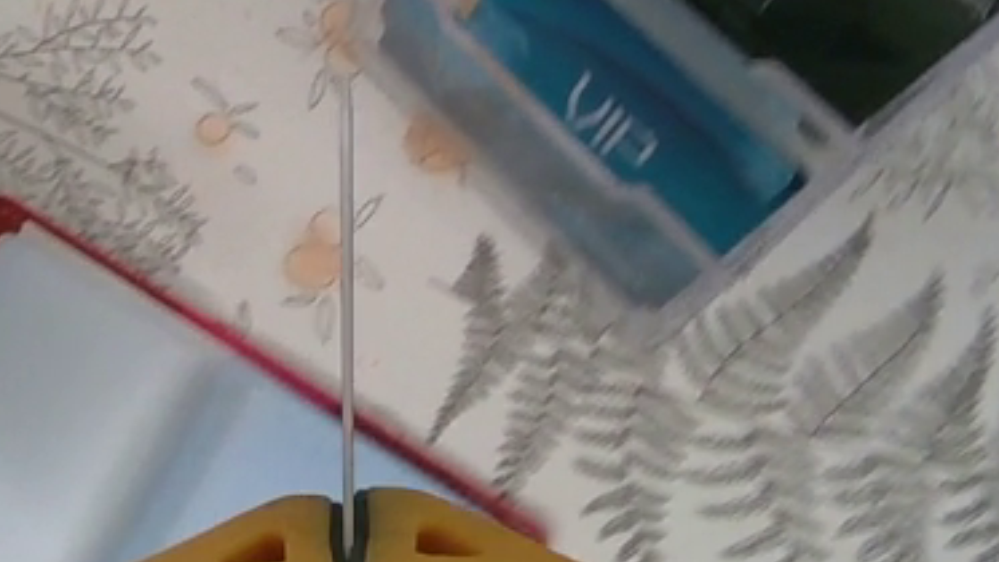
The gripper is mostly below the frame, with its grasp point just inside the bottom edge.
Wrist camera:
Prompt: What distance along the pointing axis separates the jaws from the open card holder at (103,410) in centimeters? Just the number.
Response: 13.1

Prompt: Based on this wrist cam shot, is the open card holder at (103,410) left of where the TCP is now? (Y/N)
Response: Y

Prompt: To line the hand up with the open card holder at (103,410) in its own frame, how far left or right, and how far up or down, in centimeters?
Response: 5.9 left, 9.2 down

